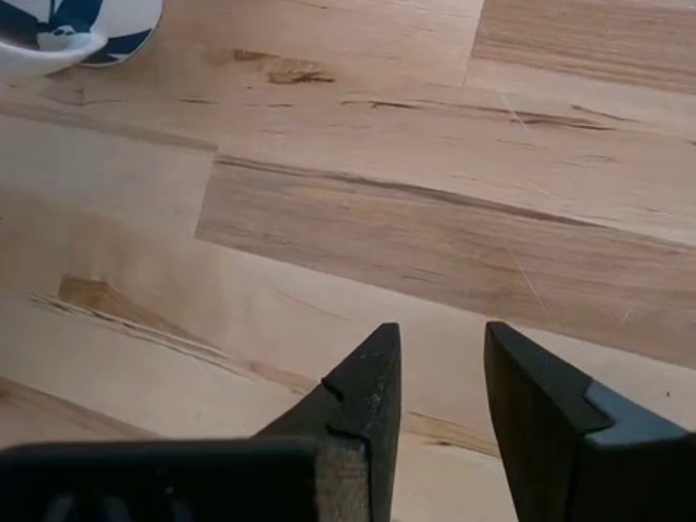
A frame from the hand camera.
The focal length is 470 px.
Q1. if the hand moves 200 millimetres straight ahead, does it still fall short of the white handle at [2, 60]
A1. no

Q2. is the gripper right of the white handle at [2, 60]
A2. yes

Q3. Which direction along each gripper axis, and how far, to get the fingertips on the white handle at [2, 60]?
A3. left: 143 millimetres; up: 64 millimetres; forward: 72 millimetres

